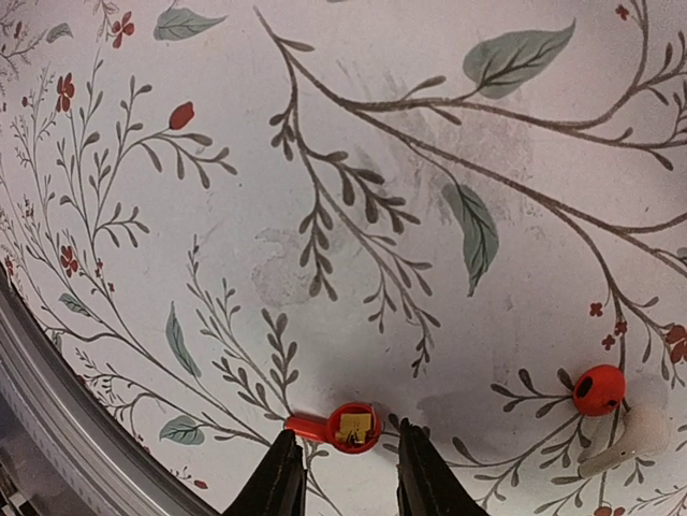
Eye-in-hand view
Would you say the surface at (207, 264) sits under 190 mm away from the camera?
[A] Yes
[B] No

[A]

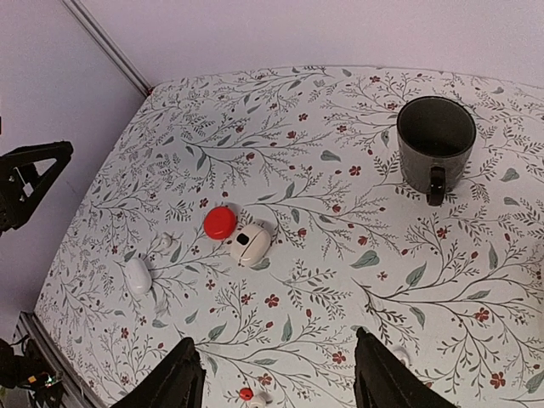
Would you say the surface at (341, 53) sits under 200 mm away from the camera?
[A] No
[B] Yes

[A]

